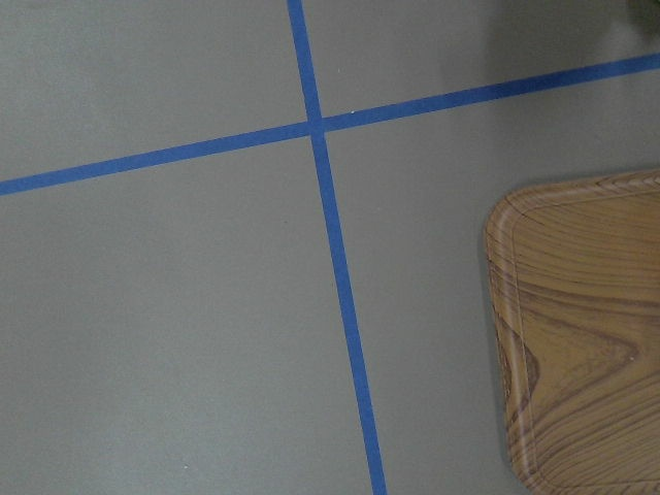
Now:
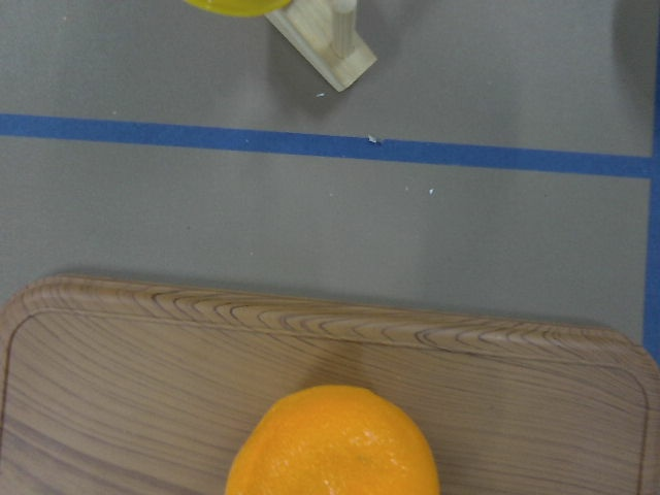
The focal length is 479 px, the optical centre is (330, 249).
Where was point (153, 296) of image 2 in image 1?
[597, 183]
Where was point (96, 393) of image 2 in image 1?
[575, 253]
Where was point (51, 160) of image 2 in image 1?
[494, 115]
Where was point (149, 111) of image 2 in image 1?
[553, 65]
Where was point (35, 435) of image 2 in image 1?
[541, 289]
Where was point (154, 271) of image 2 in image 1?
[581, 170]
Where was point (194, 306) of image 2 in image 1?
[628, 183]
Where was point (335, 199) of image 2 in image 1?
out of view
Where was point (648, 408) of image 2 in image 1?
out of view
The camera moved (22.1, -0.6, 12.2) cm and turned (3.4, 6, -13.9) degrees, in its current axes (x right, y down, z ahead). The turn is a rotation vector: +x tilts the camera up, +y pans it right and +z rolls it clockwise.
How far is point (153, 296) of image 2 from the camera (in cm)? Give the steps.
In image 1: (597, 183)
Lens distortion: small
With the camera's turn undone = (597, 183) rotated by (-3.4, -6, 13.9) degrees = (539, 271)
Shift in x = 539 − 153 = 386 px
Pixels from centre = 539 − 330 = 209 px
Depth = (focal length × move right − pixels from centre × move ahead) / shift = (479 × 22.1 − 209 × 12.2) / 386 = (10585.9 − 2549.8) / 386 = 8036.1 / 386 = 20.8 cm
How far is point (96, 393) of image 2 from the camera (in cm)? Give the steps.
In image 1: (575, 253)
Lens distortion: small
With the camera's turn undone = (575, 253) rotated by (-3.4, -6, 13.9) degrees = (505, 331)
Shift in x = 505 − 96 = 409 px
Pixels from centre = 505 − 330 = 175 px
Depth = (focal length × move right − pixels from centre × move ahead) / shift = (479 × 22.1 − 175 × 12.2) / 409 = (10585.9 − 2135) / 409 = 8450.9 / 409 = 20.7 cm
